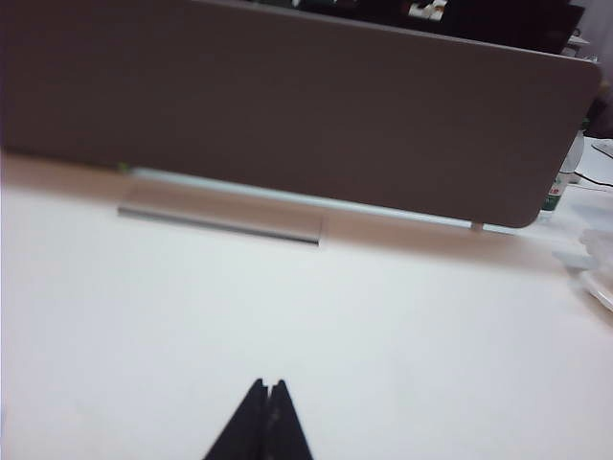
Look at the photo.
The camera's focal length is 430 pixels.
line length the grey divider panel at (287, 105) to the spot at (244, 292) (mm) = 344
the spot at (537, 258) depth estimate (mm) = 885
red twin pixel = No red twin in view
